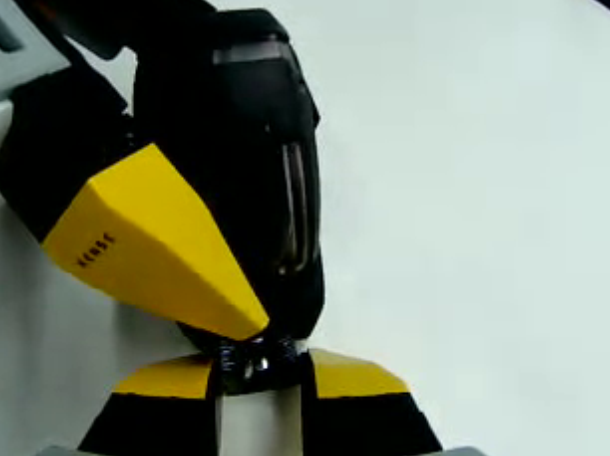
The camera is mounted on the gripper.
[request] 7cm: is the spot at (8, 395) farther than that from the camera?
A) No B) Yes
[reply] B) Yes
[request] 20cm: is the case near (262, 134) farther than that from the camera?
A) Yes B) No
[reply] B) No
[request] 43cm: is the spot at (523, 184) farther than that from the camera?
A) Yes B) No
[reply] B) No
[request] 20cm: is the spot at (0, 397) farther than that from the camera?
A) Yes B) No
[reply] B) No
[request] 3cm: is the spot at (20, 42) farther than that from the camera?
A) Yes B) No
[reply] A) Yes
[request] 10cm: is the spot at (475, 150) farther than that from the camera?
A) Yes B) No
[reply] A) Yes
